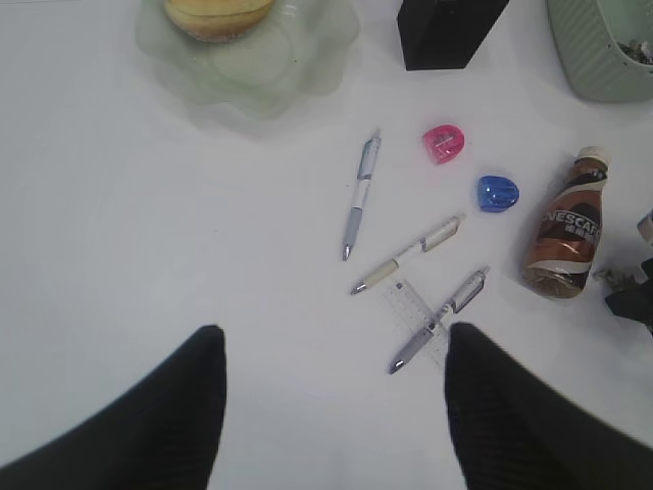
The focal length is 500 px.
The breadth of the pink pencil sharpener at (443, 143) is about 4 cm.
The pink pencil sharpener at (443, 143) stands 2 cm high.
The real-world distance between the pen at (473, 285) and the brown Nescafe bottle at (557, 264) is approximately 8 cm.
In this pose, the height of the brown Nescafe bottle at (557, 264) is 6 cm.
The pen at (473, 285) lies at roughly 50 cm from the camera.
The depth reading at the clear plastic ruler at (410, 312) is 49 cm.
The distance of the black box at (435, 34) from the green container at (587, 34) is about 17 cm.
